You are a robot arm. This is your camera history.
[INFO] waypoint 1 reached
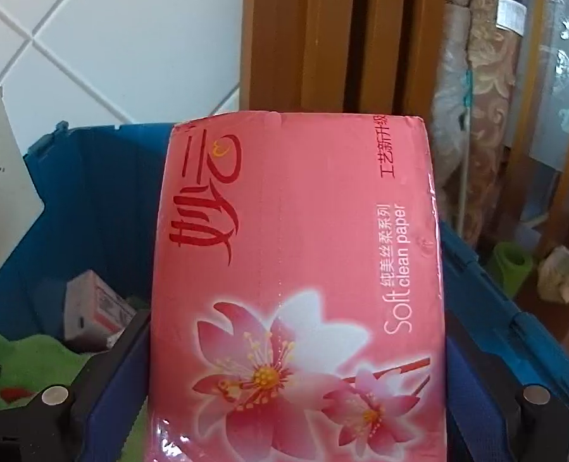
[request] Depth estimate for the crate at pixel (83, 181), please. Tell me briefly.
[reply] Maybe 0.330 m.
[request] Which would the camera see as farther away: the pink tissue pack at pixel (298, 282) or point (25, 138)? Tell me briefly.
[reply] Point (25, 138).
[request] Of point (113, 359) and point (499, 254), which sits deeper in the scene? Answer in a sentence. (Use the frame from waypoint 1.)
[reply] That's point (499, 254).
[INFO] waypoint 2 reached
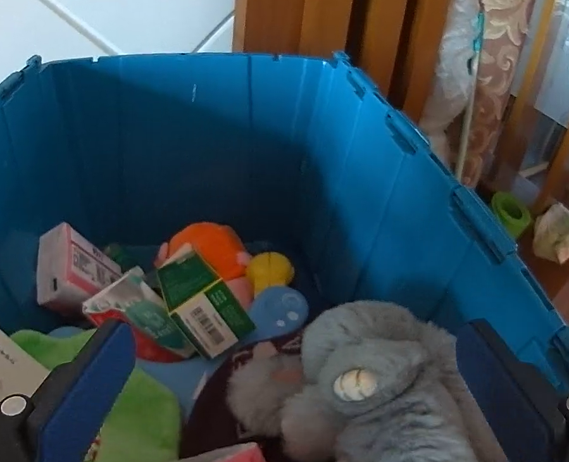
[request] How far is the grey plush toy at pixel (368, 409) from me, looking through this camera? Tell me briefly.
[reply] Approximately 0.168 m.
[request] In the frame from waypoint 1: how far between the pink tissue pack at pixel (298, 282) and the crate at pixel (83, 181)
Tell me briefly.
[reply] Best guess: 0.302 m.
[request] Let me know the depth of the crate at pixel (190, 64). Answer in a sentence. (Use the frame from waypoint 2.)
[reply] It's about 0.429 m away.
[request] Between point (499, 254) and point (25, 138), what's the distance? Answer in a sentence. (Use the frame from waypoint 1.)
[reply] My estimate is 1.305 m.
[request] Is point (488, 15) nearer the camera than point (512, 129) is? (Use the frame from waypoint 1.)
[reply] Yes
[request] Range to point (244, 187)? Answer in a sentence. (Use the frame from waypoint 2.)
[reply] It's 0.538 m away.
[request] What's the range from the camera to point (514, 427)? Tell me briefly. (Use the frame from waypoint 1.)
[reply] Around 0.064 m.
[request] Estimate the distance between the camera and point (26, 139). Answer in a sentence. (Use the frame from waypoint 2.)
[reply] Its depth is about 0.344 m.
